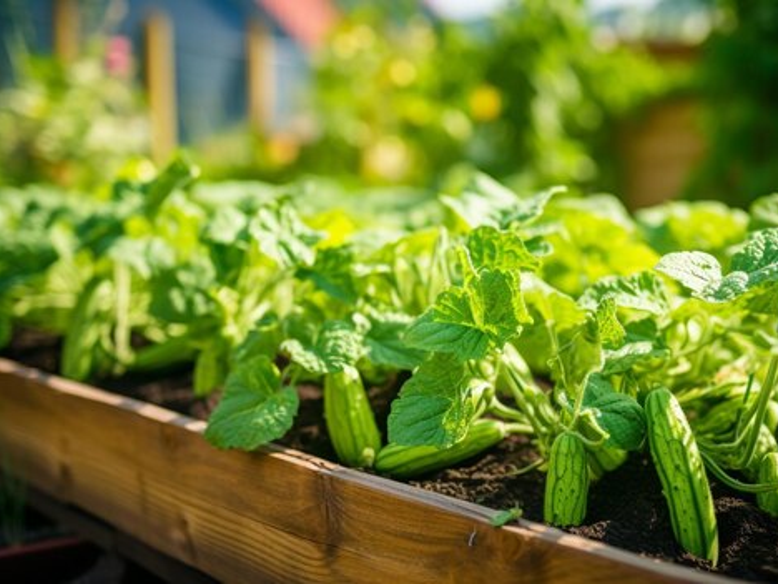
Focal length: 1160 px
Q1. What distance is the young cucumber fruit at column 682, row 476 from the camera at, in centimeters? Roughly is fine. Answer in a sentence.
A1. The z-distance from the camera to the young cucumber fruit at column 682, row 476 is 78 cm.

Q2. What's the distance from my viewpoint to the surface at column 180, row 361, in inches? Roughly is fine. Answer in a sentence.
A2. The surface at column 180, row 361 sits 48 in from the camera.

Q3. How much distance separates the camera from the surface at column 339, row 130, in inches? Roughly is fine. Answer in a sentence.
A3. The camera is separated from the surface at column 339, row 130 by 137 in.

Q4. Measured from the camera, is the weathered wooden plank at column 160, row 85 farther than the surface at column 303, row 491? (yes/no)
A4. Yes

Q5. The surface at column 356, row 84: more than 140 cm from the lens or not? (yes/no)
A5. Yes

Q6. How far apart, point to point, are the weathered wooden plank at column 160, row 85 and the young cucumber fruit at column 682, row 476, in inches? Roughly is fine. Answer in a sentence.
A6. The estimated distance from the young cucumber fruit at column 682, row 476 to the weathered wooden plank at column 160, row 85 is 117 in.

